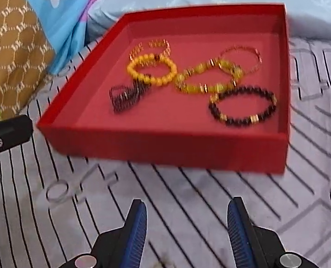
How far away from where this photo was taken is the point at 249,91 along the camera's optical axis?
29.4cm

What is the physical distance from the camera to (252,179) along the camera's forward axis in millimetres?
228

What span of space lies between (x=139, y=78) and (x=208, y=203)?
0.17 metres

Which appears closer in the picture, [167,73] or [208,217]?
[208,217]

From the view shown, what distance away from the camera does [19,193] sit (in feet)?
0.93

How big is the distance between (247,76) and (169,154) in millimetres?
143

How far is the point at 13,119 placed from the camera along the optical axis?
165mm

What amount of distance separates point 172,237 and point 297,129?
0.498 ft

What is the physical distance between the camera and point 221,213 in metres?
0.21

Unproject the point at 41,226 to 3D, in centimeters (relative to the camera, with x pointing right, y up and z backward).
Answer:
(-12.0, -8.8, -24.9)

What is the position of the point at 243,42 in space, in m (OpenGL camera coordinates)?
(0.105, 0.125, -0.365)

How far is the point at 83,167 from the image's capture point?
0.29 metres

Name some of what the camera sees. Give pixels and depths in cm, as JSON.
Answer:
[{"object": "tray", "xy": [166, 145], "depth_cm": 23.3}]

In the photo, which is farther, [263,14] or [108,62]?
[108,62]

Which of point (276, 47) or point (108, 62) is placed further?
point (108, 62)

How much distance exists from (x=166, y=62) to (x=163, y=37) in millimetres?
81

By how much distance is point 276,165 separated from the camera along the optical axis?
0.21 meters

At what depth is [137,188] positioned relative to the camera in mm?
252
